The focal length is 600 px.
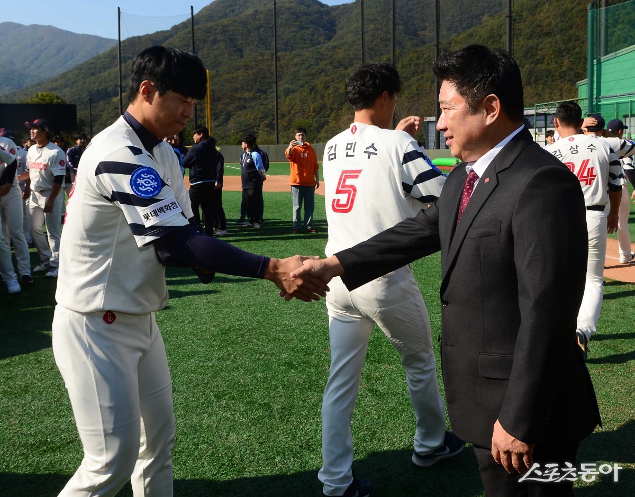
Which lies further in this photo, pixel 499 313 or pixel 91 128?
pixel 91 128

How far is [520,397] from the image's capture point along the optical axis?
6.09ft

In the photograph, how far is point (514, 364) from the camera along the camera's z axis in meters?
1.89

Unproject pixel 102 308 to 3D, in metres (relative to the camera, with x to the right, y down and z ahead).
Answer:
(-0.82, 0.23, 2.28)

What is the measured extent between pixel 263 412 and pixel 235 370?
34.7 inches

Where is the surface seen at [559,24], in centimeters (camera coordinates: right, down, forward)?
(2729, -2529, 6750)

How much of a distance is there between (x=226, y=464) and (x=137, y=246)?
1823 mm

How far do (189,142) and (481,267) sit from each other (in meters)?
49.8

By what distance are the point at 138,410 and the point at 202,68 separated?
1.42 meters

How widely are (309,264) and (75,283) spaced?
1045mm

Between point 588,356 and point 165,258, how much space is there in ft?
14.0

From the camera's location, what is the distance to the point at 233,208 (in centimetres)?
1775

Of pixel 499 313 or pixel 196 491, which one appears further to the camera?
pixel 196 491

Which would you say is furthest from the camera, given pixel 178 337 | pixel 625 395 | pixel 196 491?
pixel 178 337

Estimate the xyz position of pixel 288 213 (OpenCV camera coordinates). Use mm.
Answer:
(-782, -962, 16203)

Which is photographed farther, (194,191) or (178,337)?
(194,191)

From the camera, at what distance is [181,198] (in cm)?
274

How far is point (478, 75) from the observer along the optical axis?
204cm

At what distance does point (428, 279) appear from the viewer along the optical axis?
8180 mm

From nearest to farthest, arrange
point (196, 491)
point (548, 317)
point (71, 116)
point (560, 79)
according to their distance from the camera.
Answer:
point (548, 317) → point (196, 491) → point (71, 116) → point (560, 79)

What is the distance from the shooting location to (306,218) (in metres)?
12.8

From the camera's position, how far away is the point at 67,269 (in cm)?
235

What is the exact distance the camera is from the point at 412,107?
6269 centimetres
